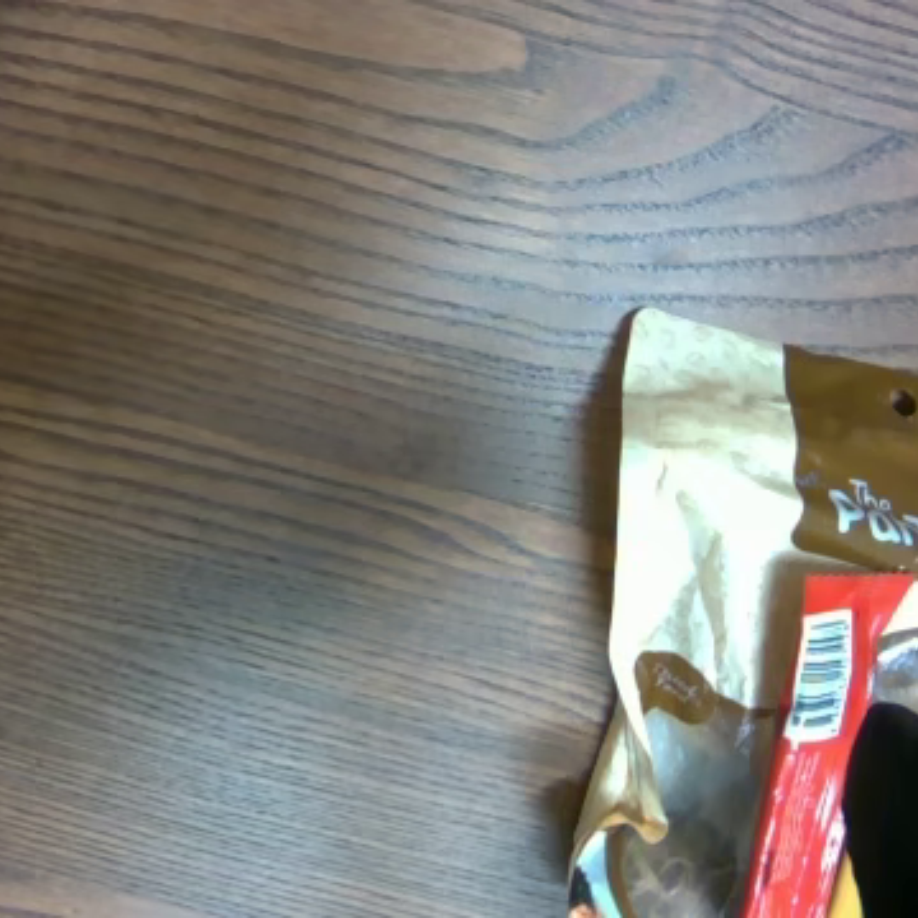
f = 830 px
1. Which lateral direction increases the gripper's distance from the packet @ x=817, y=462?
left
2. fingertips past the packet @ x=817, y=462 after moving the gripper 18 centimetres forward?
Yes
